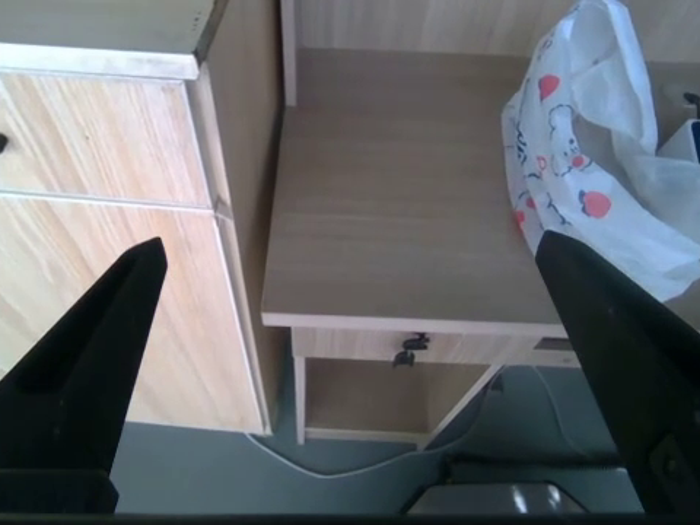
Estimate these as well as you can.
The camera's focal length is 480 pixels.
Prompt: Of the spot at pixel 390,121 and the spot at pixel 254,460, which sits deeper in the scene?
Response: spot at pixel 254,460

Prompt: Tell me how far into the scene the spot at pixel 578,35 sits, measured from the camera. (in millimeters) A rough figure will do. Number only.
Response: 570

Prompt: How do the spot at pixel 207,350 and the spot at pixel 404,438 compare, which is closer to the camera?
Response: spot at pixel 207,350

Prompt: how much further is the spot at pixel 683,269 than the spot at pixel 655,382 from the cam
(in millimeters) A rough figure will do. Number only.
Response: 390

